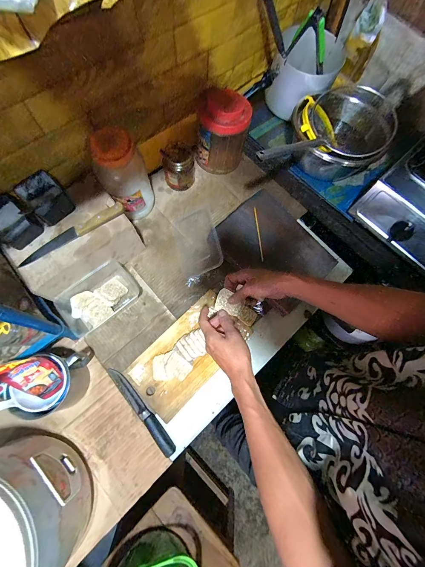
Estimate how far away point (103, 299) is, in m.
0.60
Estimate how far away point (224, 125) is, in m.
0.66
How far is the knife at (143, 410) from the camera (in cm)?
57.0
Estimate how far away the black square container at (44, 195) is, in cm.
56.1
